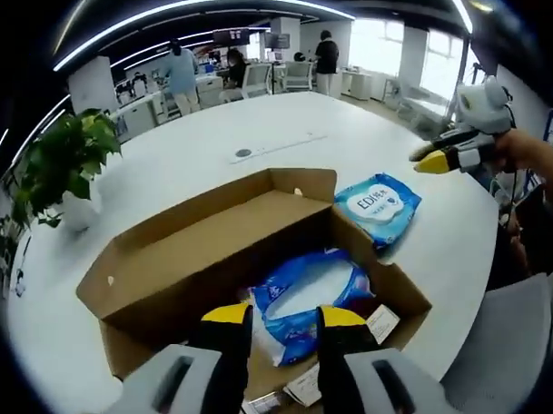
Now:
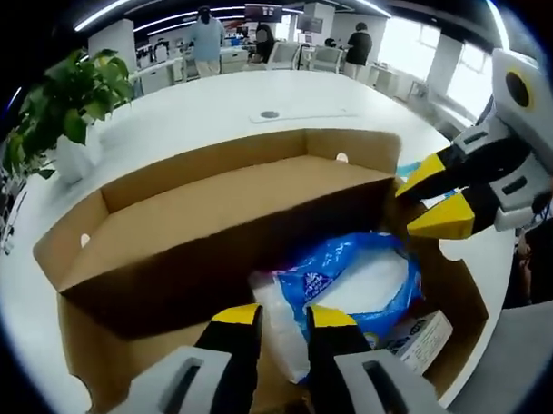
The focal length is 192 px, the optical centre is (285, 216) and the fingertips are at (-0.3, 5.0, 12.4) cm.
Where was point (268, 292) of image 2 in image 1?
[249, 301]
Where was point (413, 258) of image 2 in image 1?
[360, 265]
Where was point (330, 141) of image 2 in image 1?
[288, 178]
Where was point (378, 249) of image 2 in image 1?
[327, 262]
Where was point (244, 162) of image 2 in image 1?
[225, 205]
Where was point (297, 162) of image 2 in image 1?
[266, 198]
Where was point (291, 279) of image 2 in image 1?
[260, 291]
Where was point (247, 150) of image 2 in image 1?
[225, 195]
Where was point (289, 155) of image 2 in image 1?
[260, 192]
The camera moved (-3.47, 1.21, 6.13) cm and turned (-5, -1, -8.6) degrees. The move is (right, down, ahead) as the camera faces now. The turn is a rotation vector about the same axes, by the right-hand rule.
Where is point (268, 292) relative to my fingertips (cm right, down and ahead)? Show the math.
In image 1: (249, 301)
Lens distortion: too large to triangulate
Estimated depth ≈ 13.1 cm
Right of the camera ≈ -1.2 cm
Down from the camera ≈ 5.5 cm
Offset = (right, down, depth) − fingertips = (-1.2, 5.5, 13.1) − (-0.3, 5.0, 12.4) = (-0.9, 0.5, 0.7) cm
Between the fingers? maybe
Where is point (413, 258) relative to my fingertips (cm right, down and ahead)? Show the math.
In image 1: (360, 265)
Lens distortion: too large to triangulate
Estimated depth ≈ 13.6 cm
Right of the camera ≈ 11.1 cm
Down from the camera ≈ 3.6 cm
Offset = (right, down, depth) − fingertips = (11.1, 3.6, 13.6) − (-0.3, 5.0, 12.4) = (11.4, -1.4, 1.2) cm
Between the fingers? no
